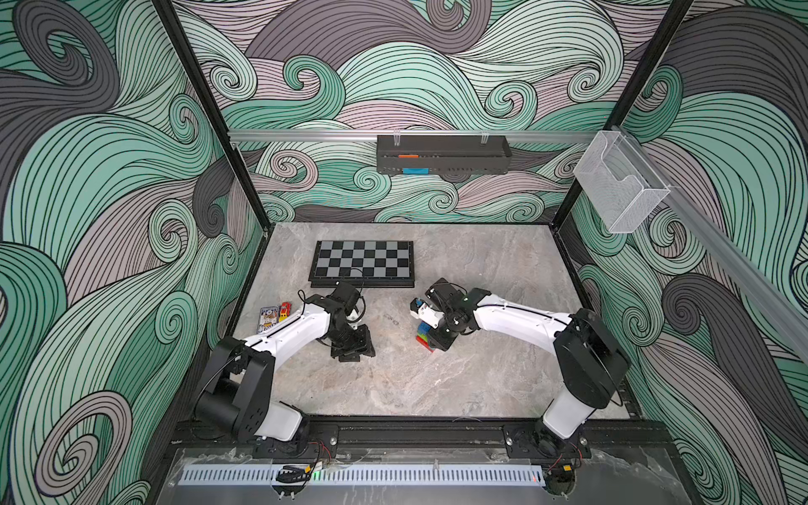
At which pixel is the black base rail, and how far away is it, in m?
(628, 433), 0.777 m
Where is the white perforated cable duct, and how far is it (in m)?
(359, 474), 0.710 m
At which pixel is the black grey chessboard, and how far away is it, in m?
(375, 264), 1.061 m
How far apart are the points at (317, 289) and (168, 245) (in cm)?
43.8
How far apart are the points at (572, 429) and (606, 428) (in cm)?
29.1
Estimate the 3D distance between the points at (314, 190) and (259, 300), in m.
0.441
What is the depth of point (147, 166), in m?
0.688
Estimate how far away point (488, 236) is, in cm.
120.8
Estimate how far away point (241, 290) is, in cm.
109.3
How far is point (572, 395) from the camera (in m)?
0.497
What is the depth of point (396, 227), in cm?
123.0
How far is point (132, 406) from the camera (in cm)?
64.7
